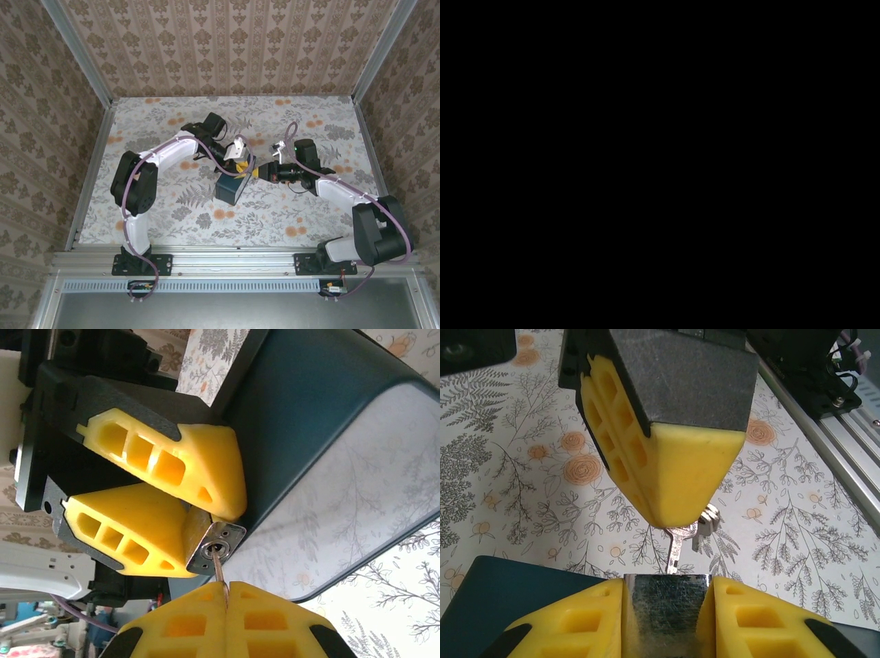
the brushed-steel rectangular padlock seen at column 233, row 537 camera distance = 103 millimeters
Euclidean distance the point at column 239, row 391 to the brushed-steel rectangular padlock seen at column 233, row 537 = 67 millimeters
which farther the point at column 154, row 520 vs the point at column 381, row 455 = The point at column 154, row 520
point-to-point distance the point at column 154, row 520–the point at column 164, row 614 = 58 millimeters
